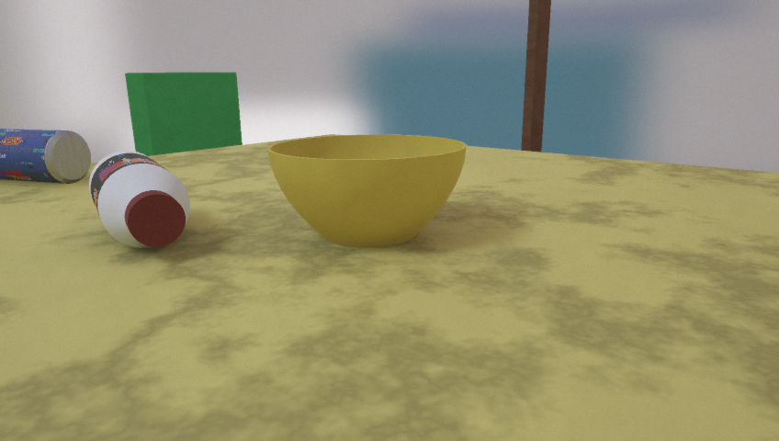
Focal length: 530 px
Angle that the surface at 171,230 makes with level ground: 90°
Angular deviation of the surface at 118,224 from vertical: 14°
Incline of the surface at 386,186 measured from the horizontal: 74°
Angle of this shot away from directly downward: 75°
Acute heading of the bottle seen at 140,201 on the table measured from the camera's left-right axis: 58°
